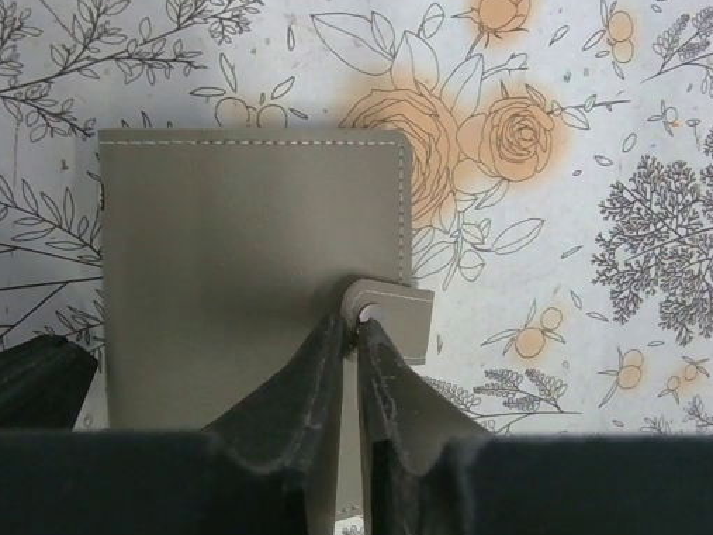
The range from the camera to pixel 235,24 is 0.154m.
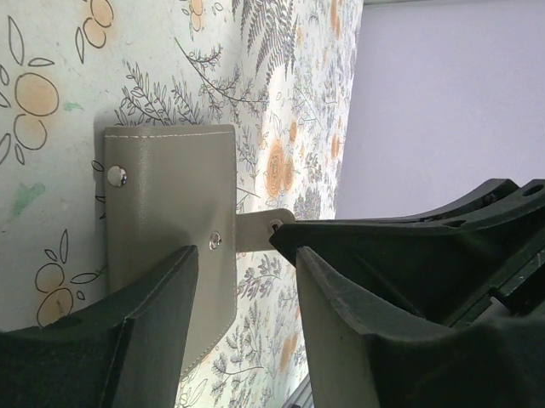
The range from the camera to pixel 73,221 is 0.107m.
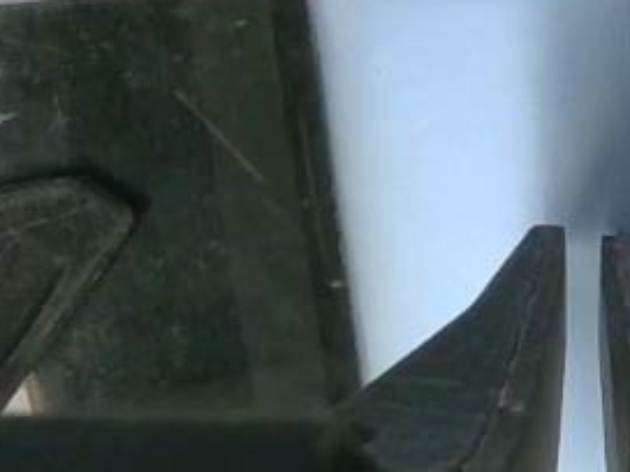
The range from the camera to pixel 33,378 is 0.220m.
